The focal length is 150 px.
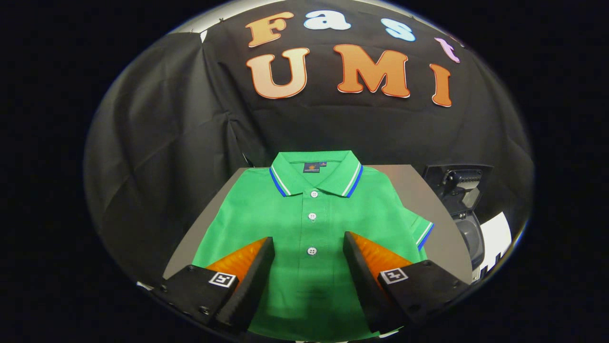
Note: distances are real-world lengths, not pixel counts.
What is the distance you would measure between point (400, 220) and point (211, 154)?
78.0cm

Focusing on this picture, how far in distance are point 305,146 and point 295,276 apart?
0.739 m

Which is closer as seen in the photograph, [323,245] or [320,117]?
[323,245]

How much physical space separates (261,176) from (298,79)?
22.93 inches

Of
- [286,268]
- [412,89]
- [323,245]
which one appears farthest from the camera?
[412,89]

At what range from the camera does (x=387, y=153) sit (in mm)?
740

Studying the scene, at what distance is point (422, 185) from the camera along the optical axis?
24.5 centimetres

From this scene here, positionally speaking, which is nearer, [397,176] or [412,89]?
[397,176]

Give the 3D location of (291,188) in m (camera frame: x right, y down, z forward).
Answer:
(-0.028, 0.027, 0.242)

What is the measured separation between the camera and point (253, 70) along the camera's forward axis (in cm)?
55.3

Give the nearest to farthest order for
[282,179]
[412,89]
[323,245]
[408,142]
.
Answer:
[323,245] → [282,179] → [412,89] → [408,142]

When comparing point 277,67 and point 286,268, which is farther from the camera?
point 277,67

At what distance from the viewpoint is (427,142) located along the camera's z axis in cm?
65.1

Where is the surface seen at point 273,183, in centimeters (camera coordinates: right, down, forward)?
(-6.4, 1.8, 26.9)

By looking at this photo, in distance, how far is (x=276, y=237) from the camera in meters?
0.161

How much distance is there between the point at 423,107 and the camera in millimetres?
548

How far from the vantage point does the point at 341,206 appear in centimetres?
20.4

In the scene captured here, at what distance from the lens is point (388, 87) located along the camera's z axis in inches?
21.06

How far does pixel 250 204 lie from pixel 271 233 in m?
0.075

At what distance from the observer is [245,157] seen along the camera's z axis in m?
0.835

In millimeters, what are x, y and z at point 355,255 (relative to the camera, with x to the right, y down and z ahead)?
(36, 71, 97)

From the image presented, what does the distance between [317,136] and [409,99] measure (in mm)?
544

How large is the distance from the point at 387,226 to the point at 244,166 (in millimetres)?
837
